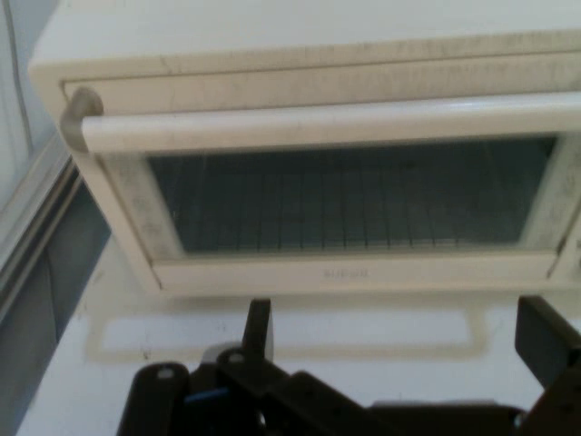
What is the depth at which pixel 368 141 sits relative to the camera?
1.218 ft

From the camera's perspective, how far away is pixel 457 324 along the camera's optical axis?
0.518 m

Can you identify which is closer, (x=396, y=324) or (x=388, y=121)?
(x=388, y=121)

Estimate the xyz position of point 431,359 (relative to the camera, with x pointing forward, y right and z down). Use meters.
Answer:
(0.492, 0.125, 0.127)

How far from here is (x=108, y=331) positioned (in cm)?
55.0

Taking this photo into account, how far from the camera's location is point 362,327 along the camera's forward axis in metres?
0.525

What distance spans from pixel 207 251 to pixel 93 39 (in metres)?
0.214

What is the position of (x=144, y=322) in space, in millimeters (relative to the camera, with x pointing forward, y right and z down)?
(550, -146, 105)

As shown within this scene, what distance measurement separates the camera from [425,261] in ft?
1.653

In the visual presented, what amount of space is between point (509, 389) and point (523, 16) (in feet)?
0.970

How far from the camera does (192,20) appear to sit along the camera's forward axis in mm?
399

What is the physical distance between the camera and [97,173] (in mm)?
420

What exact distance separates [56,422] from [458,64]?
1.454 feet

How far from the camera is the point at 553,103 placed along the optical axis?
36.8 cm

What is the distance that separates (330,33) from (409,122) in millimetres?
84

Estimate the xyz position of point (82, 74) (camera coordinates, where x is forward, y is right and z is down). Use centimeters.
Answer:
(38.9, -14.7, -10.0)

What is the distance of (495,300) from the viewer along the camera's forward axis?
0.547m

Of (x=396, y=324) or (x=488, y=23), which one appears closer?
(x=488, y=23)

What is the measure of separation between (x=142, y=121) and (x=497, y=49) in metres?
0.243

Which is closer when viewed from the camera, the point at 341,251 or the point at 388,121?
the point at 388,121

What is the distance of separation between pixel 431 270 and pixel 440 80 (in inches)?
7.57
